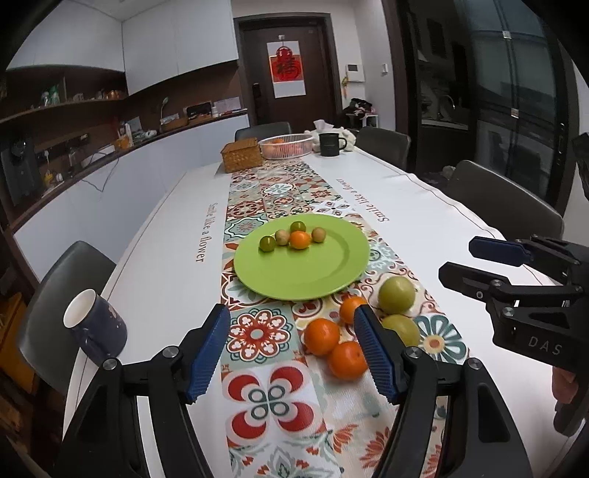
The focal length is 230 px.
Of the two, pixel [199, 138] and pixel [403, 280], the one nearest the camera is pixel [403, 280].
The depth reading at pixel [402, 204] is 19 in.
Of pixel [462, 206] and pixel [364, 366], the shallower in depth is pixel [364, 366].
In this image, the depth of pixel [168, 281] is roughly 14 in.
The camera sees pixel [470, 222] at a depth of 16 in.
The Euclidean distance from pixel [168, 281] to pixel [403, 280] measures 15 in.
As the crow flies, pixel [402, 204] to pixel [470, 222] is 7 in.
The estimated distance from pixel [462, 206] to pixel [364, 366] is 19 in.
